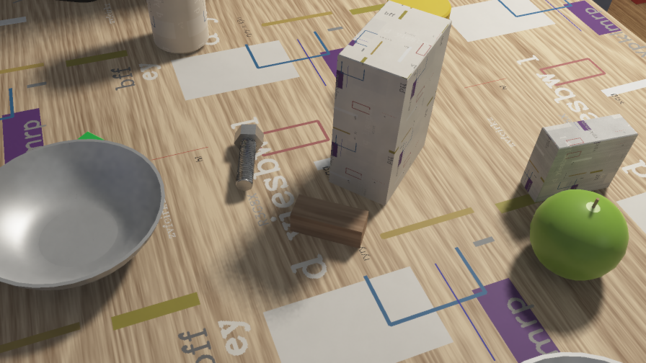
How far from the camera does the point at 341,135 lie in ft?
1.75

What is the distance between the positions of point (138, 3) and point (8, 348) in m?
0.48

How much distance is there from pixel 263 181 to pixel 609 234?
303 mm

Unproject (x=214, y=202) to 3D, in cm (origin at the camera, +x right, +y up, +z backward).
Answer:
(-10.0, -1.9, -56.4)

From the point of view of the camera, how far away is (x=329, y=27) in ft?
2.51

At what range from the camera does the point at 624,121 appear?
55.4cm

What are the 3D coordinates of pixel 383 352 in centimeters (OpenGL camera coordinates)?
(4.6, -13.1, -46.8)

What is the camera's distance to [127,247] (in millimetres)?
515

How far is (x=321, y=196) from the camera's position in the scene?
22.56 inches

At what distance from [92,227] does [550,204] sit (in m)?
0.39

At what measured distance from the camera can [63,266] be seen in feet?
1.65

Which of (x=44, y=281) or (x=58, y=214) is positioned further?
(x=58, y=214)

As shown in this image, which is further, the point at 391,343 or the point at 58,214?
the point at 58,214

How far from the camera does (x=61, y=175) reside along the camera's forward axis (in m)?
0.55

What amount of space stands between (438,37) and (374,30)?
5.3 cm

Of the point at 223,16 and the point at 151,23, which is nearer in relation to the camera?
the point at 151,23

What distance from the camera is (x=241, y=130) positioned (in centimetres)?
59.4
